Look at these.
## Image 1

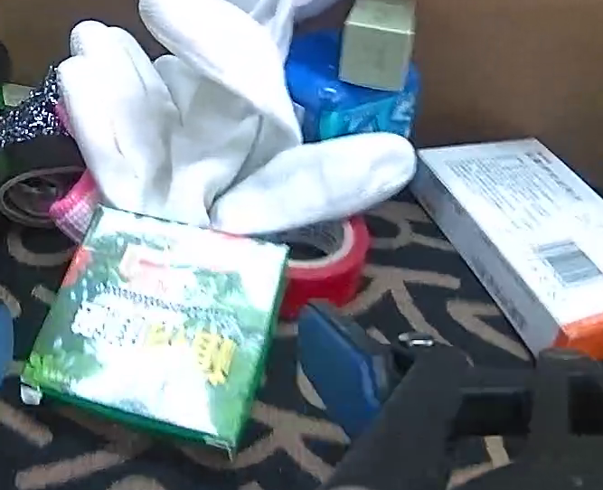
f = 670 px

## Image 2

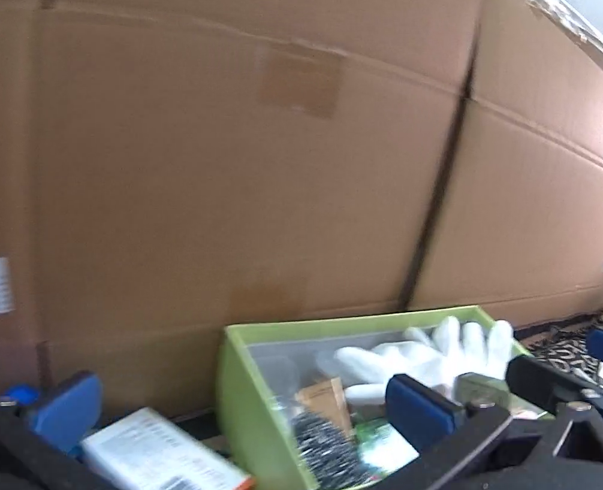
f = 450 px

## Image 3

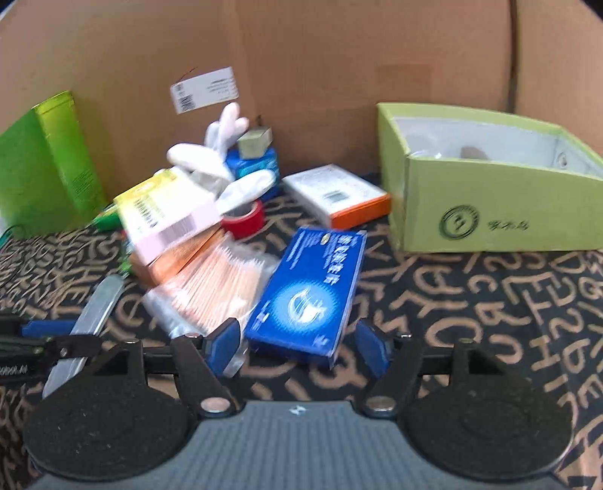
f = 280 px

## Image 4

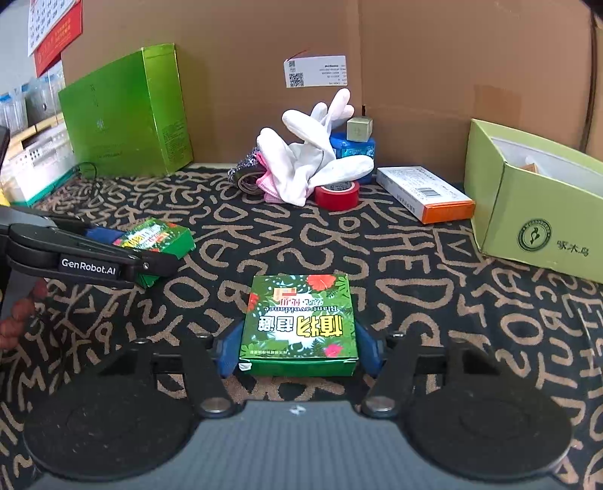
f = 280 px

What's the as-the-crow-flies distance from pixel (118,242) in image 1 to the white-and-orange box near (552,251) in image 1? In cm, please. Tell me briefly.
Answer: Estimated: 15.9 cm.
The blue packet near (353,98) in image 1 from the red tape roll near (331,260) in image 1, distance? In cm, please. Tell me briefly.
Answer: My estimate is 6.0 cm.
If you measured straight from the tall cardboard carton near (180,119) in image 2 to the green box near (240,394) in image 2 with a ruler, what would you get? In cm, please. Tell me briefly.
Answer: Just about 19.7 cm.
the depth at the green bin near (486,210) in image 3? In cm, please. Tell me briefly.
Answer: 18.0 cm from the camera.
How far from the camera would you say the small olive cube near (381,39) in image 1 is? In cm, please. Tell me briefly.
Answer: That's 22.2 cm.
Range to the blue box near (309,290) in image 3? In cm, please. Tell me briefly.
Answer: Approximately 18.1 cm.
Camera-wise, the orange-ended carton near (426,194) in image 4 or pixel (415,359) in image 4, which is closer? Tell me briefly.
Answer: Pixel (415,359) in image 4 is the nearer one.
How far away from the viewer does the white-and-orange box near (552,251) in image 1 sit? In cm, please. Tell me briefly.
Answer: Estimated at 23.3 cm.
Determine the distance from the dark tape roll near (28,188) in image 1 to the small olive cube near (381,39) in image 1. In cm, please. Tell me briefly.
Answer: I'd say 13.7 cm.
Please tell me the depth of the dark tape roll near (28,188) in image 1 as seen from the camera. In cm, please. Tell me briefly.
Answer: Somewhere near 22.9 cm.
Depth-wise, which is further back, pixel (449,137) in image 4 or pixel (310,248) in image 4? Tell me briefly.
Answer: Pixel (449,137) in image 4, it's more distant.
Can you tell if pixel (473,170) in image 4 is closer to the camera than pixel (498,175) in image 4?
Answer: No.
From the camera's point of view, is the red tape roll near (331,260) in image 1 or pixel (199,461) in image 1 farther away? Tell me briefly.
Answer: the red tape roll near (331,260) in image 1
